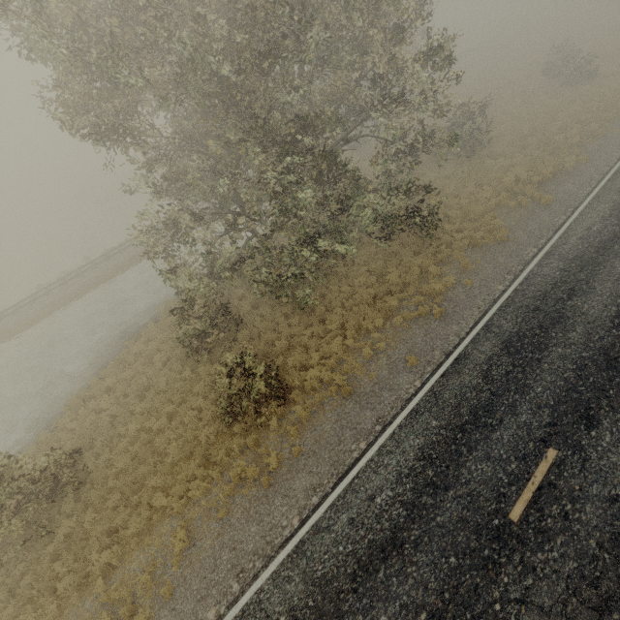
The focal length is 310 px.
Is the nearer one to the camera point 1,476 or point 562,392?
point 562,392

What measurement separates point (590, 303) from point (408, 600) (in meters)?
11.1

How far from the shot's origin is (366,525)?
8328 mm

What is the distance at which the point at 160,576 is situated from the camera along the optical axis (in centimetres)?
915

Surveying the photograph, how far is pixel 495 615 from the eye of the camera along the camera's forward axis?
6.46 metres

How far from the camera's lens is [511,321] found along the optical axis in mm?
11586

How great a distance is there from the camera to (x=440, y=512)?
8.00 m

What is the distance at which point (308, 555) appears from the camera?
27.1 ft

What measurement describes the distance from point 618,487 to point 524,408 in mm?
2450

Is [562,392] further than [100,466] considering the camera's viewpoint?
No

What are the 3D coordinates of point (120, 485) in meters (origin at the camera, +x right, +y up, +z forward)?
(-7.04, -6.54, 11.53)

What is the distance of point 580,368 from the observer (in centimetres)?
952

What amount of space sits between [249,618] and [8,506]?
8656mm

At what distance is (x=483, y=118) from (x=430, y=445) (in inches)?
919

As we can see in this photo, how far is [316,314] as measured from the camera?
15164mm

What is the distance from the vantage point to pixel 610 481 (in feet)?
24.4

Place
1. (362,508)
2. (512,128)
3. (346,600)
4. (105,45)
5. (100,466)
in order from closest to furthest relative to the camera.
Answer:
(346,600)
(362,508)
(105,45)
(100,466)
(512,128)

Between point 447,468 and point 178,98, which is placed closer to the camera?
point 447,468

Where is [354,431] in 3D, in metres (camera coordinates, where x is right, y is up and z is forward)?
(1.50, -4.14, 10.56)

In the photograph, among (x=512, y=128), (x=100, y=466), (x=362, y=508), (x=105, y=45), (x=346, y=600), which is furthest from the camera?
(x=512, y=128)
